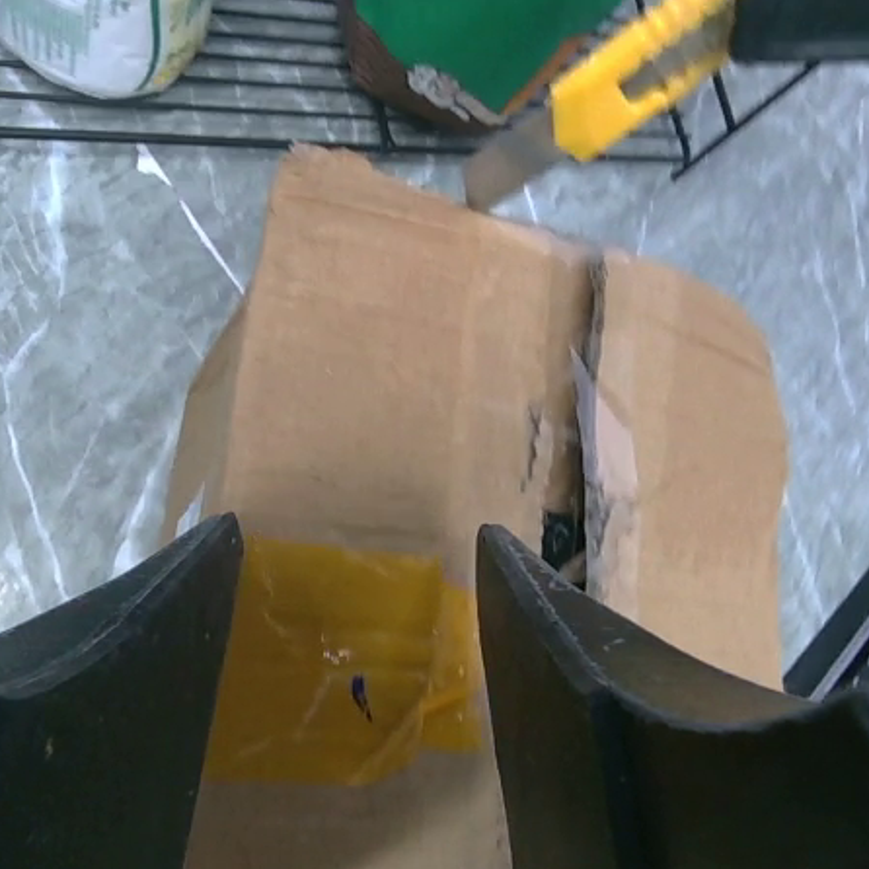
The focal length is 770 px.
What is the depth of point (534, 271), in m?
0.198
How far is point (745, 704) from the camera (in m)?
0.068
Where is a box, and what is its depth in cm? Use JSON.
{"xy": [380, 408], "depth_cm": 17.2}
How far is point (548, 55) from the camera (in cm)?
36.1
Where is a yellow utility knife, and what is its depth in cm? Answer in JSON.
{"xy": [663, 53], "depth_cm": 16.3}
